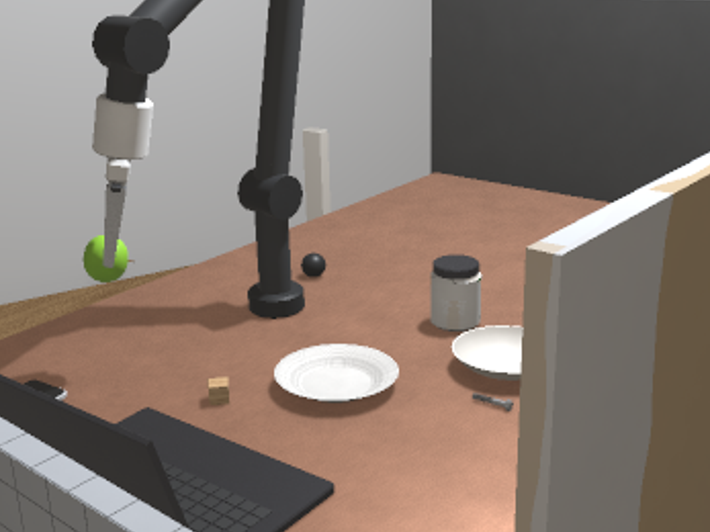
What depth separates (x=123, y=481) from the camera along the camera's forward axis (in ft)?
2.964

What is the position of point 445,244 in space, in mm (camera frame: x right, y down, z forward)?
(164, -39, 1848)

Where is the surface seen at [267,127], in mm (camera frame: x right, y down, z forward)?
(-132, -206, 1469)

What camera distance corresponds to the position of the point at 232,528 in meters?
1.009

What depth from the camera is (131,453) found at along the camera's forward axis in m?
0.853

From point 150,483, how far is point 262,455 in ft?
0.946

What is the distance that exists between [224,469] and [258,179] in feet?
1.718

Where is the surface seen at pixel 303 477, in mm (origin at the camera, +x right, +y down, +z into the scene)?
(-57, 237, 1100)

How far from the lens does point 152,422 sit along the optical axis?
48.00 inches

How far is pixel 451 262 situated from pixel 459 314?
7.6cm

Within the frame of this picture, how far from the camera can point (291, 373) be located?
52.82 inches

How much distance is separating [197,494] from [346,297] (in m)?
0.607

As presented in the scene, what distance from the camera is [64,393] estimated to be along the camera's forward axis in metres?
1.304

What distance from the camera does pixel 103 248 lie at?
1.298m

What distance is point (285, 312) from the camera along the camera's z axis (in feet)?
5.056

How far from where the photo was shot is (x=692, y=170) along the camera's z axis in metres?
0.645
